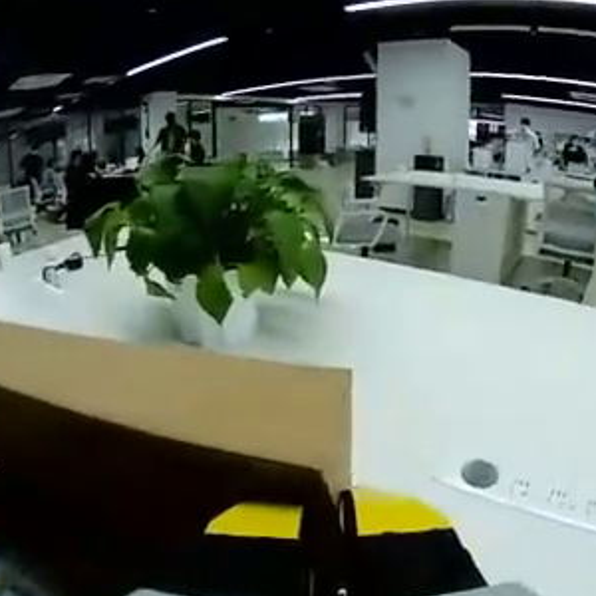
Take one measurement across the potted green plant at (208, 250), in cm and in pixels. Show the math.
Physical size ~ 25.3 cm
Edges: (165, 296), (285, 171)
Size in pixels = sqrt((285 - 165)**2 + (296 - 171)**2) = 173 px
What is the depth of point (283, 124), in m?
5.338
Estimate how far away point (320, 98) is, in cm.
527.9
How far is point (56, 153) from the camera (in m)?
4.739
